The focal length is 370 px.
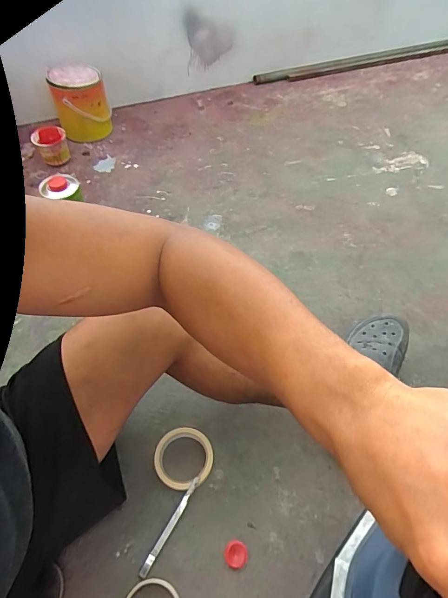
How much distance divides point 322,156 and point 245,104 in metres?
0.413

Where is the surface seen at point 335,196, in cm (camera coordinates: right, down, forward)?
(32.3, -29.5, 106.1)

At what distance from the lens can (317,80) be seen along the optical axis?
1465 mm

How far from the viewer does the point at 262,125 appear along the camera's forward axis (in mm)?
1266

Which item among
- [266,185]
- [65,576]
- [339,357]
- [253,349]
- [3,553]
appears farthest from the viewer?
[266,185]

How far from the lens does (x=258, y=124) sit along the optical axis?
1.280 meters

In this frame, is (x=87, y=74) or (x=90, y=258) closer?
(x=90, y=258)

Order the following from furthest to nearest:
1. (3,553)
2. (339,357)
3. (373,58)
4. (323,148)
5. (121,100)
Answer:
(373,58)
(121,100)
(323,148)
(3,553)
(339,357)

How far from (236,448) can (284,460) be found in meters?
0.086

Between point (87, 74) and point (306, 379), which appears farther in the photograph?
point (87, 74)

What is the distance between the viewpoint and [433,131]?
4.233 ft

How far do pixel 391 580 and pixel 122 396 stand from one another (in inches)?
14.36

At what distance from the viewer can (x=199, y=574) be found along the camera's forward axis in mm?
557

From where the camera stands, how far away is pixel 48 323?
797 mm

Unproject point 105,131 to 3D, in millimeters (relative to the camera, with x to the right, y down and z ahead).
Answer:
(-391, -551, 1208)

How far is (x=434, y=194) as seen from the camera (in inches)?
43.01

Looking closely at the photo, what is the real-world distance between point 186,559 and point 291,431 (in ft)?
0.868

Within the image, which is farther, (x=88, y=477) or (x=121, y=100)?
(x=121, y=100)

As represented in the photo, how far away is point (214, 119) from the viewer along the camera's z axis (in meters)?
1.314

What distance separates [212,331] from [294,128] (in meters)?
1.183

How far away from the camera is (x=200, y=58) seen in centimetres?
133.8

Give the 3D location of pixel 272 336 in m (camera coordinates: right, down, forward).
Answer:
(0.032, 0.025, 0.244)

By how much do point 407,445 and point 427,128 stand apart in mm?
1450
